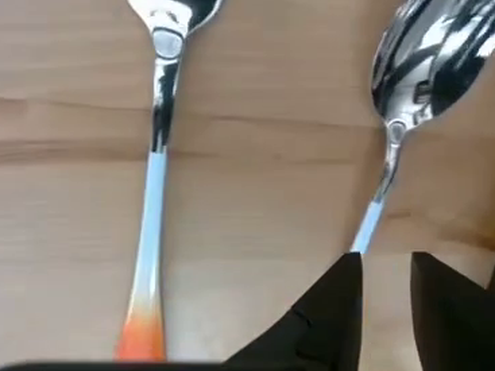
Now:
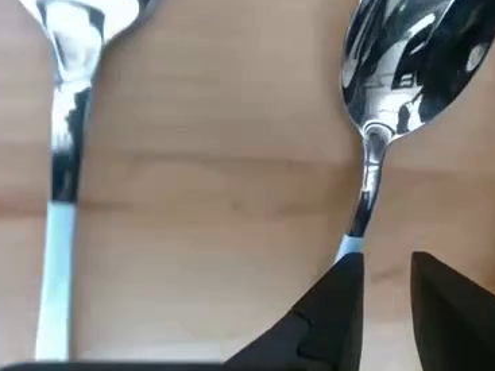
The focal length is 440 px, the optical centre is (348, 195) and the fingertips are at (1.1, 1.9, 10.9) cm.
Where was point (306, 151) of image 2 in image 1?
[340, 117]
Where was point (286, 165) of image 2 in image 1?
[324, 127]
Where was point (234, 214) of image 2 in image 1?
[282, 163]
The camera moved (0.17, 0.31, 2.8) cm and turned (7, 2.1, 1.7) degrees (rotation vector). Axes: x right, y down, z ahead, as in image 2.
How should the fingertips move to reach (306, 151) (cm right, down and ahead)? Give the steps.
Same point in image 1: (340, 117)
Lens distortion: small
With the camera's turn undone = (340, 117) rotated by (-7, -2.1, -1.7) degrees = (323, 172)
Disparity in y = 172 - 151 = 21 px
Pixels from centre = 172 - 195 = -23 px
Depth = (focal length · move down - pixels from centre · move ahead) / disparity = (440 · 0.31 - (-23) · 2.8) / 21 = (136.4 - (-64.4)) / 21 = 200.8 / 21 = 9.6 cm
Right of the camera = (x - centre x) · depth / focal length = (306 - 348) · 9.6 / 440 = -0.9 cm
Down from the camera = (y - centre y) · depth / focal length = (151 - 195) · 9.6 / 440 = -1.0 cm
From the fingertips = (right, down, depth) - fingertips = (-0.9, -1.0, 9.6) - (1.1, 1.9, 10.9) = (-2.0, -2.9, -1.3) cm
Would closing now pinch that exact spot? no
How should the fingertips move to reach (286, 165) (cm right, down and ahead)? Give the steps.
Same point in image 1: (324, 127)
Lens distortion: small
With the camera's turn undone = (324, 127) rotated by (-7, -2.1, -1.7) degrees = (307, 182)
Disparity in x = 307 - 286 = 21 px
Pixels from centre = 307 - 348 = -41 px
Depth = (focal length · move right - pixels from centre · move ahead) / disparity = (440 · 0.17 - (-41) · 2.8) / 21 = (74.8 - (-114.8)) / 21 = 189.6 / 21 = 9.0 cm
Right of the camera = (x - centre x) · depth / focal length = (286 - 348) · 9.0 / 440 = -1.3 cm
Down from the camera = (y - centre y) · depth / focal length = (165 - 195) · 9.0 / 440 = -0.6 cm
From the fingertips = (right, down, depth) - fingertips = (-1.3, -0.6, 9.0) - (1.1, 1.9, 10.9) = (-2.4, -2.5, -1.9) cm
Would closing now pinch that exact spot? no
